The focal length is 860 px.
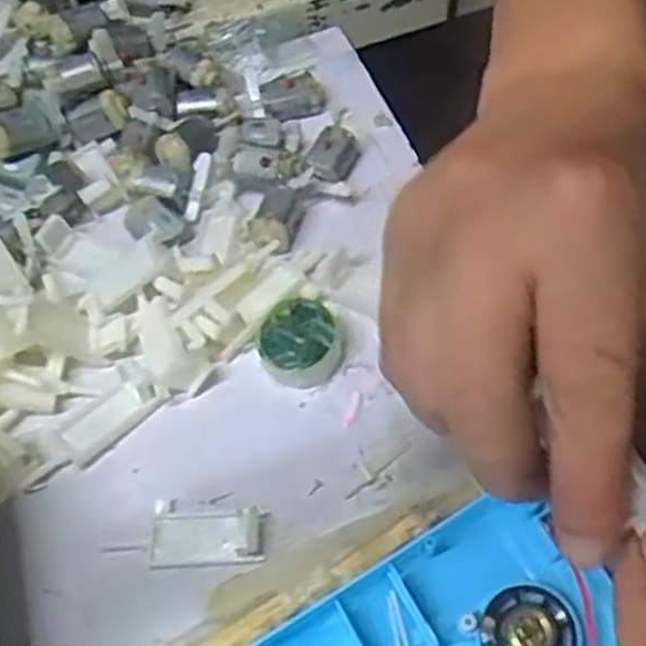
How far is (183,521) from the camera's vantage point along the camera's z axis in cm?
32.5

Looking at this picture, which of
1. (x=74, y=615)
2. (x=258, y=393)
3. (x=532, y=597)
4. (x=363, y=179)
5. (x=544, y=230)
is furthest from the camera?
(x=363, y=179)

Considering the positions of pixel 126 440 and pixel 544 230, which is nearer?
pixel 544 230

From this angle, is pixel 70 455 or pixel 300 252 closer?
pixel 70 455

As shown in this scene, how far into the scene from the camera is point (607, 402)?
7.34 inches

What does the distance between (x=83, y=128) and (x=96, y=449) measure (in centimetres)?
16.3

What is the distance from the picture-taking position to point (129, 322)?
36.6 centimetres

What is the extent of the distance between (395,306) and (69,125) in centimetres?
26.1

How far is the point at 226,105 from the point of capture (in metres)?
0.415

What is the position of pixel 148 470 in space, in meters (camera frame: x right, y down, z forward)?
(-0.065, 0.055, 0.342)

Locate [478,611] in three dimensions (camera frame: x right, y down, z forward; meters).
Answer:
(0.048, 0.088, 0.269)

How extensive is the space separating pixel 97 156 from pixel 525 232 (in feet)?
0.955

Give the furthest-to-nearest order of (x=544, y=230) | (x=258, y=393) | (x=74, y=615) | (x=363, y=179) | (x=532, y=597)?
(x=363, y=179) > (x=258, y=393) > (x=74, y=615) > (x=532, y=597) > (x=544, y=230)

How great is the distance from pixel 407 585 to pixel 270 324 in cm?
12.1

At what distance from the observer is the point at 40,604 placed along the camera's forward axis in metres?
0.322

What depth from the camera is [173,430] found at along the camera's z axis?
0.349m

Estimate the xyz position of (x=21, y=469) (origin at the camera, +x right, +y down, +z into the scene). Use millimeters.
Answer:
(-112, 54, 342)

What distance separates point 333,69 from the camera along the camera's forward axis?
443 millimetres

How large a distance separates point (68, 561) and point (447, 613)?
0.463 ft

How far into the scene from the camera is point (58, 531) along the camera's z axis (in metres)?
0.334

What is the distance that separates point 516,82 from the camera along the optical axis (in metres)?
0.248

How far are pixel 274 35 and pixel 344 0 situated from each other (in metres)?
0.047
